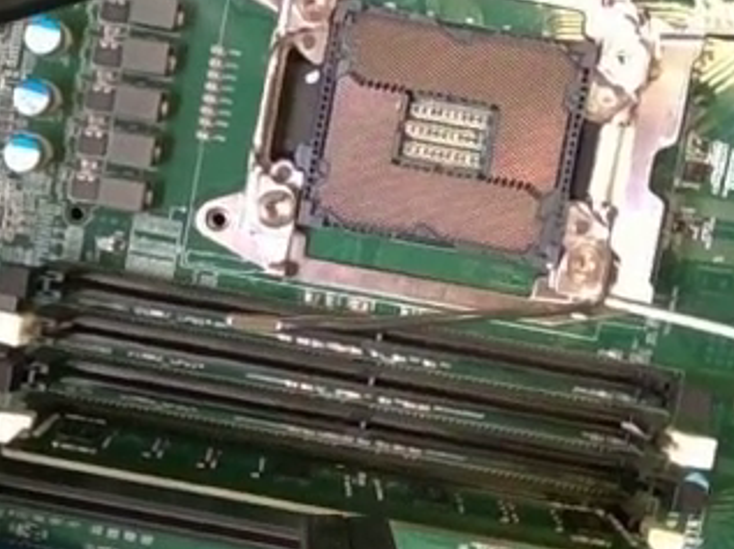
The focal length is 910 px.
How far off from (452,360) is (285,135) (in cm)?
6.4

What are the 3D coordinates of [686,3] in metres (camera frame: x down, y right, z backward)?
(-0.062, 0.072, -0.210)

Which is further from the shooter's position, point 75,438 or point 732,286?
point 732,286

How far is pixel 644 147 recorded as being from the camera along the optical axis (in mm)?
203

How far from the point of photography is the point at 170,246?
20.7 cm

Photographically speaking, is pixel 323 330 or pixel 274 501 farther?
pixel 323 330

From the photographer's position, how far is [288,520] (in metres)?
0.210

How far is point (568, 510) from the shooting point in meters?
0.210

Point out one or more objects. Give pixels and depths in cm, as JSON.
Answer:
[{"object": "thin dark strip", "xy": [348, 450], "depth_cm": 21.6}]

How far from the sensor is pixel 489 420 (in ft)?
0.713

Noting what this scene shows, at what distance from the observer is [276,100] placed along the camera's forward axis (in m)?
0.203

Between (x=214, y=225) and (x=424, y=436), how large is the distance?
68 mm

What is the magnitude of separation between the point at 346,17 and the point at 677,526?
0.140m

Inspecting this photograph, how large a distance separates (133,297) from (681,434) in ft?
0.403

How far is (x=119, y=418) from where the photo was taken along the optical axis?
20.4cm

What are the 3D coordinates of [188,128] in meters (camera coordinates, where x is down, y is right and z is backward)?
(-0.033, -0.041, -0.204)

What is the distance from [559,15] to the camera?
0.207 metres
